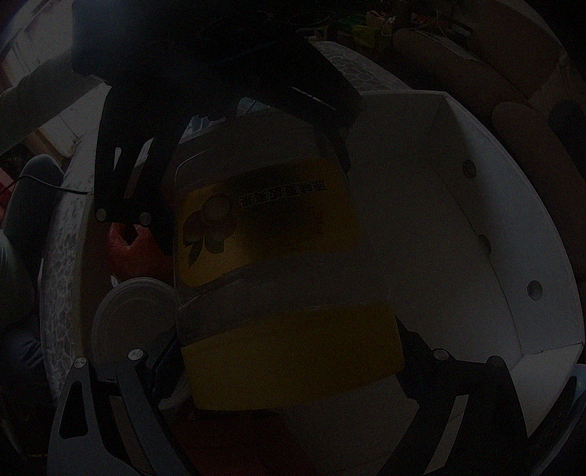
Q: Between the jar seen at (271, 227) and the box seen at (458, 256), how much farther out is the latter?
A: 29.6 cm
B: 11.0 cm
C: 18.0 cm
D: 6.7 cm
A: B
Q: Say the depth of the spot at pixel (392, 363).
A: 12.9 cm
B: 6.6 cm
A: B
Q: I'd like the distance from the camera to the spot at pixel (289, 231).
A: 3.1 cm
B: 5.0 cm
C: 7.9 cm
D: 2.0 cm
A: C
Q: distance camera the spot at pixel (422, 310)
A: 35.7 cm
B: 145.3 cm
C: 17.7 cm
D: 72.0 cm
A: C
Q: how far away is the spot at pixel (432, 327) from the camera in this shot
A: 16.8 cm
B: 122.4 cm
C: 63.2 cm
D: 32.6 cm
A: A
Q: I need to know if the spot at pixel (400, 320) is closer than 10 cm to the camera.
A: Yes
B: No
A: B
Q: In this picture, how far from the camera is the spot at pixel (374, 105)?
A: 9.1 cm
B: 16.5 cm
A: B
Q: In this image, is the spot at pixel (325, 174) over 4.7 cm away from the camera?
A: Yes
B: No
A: A
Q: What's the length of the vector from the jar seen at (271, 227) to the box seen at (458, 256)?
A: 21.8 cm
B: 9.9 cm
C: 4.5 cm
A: A
